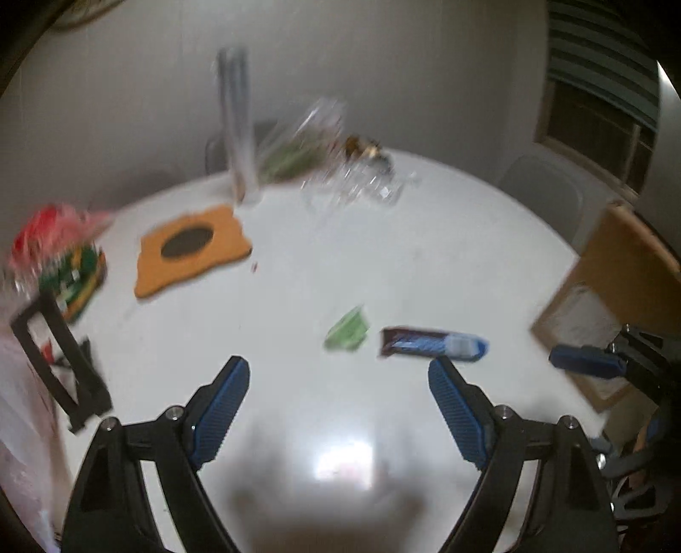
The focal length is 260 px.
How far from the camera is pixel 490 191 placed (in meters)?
0.55

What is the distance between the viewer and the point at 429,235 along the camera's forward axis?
384 millimetres

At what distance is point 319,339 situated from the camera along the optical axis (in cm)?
25.2

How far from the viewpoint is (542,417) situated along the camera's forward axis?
0.18 meters

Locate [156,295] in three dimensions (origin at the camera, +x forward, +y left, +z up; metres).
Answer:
(0.284, 0.240, -0.010)

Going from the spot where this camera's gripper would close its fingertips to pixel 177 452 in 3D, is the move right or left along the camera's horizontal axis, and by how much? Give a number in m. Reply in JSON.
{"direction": "left", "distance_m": 0.044}

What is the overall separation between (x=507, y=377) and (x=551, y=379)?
66mm

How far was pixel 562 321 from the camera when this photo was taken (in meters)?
0.20

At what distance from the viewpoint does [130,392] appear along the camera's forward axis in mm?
189

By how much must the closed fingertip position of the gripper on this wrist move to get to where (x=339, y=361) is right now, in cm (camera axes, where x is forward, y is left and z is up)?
(10.4, -0.1, -3.3)

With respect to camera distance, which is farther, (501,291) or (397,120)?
(397,120)

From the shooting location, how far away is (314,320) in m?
0.27

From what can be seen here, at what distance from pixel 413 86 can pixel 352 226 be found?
114.2cm

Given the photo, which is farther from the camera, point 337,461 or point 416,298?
point 416,298

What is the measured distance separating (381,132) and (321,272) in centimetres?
111.5

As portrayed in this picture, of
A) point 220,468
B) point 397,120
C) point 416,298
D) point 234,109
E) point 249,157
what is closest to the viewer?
point 220,468

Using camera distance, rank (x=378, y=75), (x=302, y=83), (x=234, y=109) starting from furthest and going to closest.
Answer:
(x=378, y=75) → (x=302, y=83) → (x=234, y=109)

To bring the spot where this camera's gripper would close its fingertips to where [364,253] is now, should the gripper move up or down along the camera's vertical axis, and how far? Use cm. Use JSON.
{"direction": "up", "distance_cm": 8.1}

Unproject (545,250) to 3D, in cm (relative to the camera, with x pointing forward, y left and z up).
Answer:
(37.9, -39.4, 7.1)

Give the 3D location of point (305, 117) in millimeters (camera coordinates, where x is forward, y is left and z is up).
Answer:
(405, 61, 314)

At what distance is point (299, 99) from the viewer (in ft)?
2.79

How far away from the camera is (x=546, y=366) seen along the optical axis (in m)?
0.22

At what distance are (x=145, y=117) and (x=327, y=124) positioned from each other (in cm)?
79.8

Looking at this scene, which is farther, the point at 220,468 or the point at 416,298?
the point at 416,298

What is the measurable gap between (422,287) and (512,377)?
0.495 feet

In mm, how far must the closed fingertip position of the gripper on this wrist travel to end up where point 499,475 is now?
97

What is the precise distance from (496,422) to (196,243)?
40.5cm
